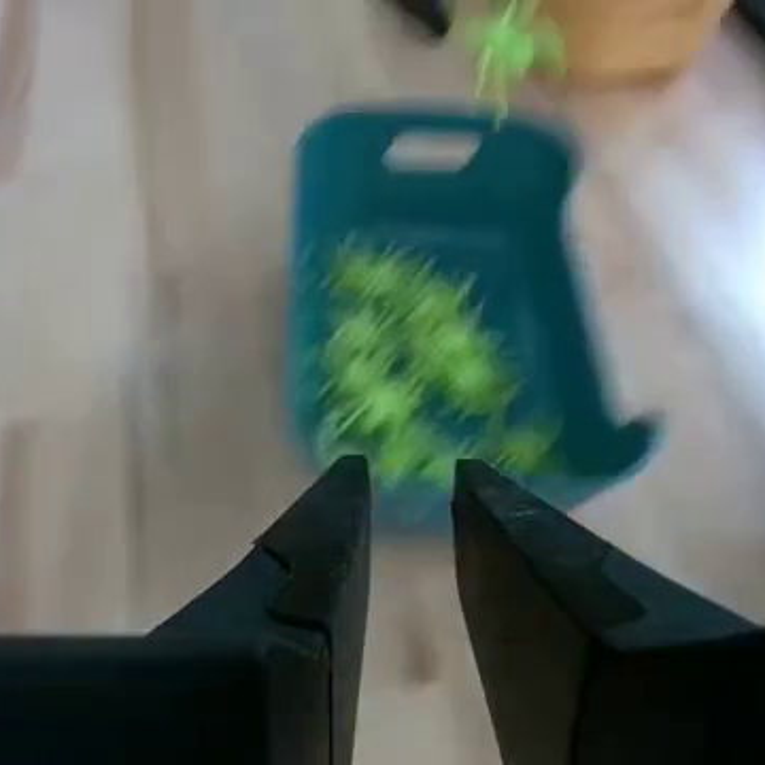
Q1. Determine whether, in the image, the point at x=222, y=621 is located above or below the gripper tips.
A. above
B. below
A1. B

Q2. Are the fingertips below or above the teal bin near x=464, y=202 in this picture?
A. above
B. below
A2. B

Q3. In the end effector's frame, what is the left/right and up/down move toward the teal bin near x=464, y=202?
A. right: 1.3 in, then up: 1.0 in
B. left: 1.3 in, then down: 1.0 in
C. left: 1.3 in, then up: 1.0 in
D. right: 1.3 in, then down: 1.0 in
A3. A

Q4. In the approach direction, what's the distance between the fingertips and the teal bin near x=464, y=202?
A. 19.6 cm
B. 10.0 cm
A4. A

